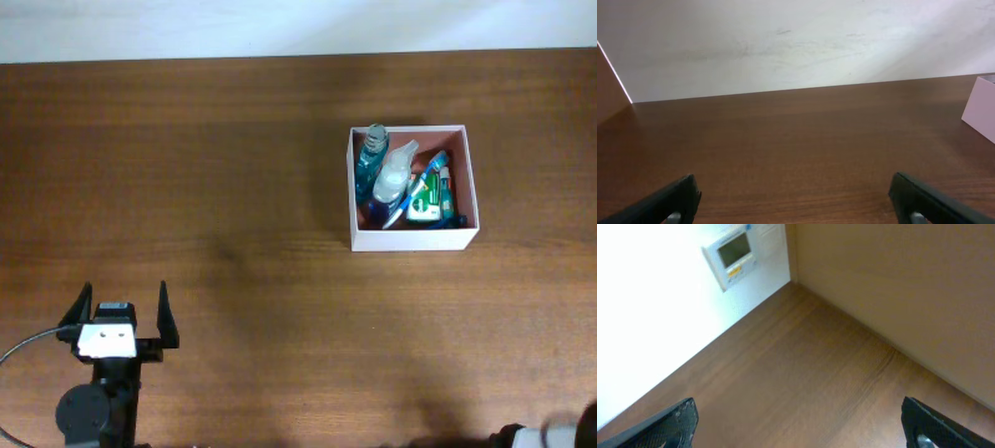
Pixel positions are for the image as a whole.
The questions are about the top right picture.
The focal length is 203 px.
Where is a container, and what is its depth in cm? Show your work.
Location: (982, 107)
Edges: (978, 77), (978, 131)
Size in the image = 131 - 77 = 54 px
Actual size ≈ 10.1 cm
Distance from the camera = focal length * actual size / size in the image = 203 * 10.1 / 54 = 38.0 cm
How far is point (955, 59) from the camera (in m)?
0.587
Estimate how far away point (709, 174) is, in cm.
34.5
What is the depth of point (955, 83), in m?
0.564
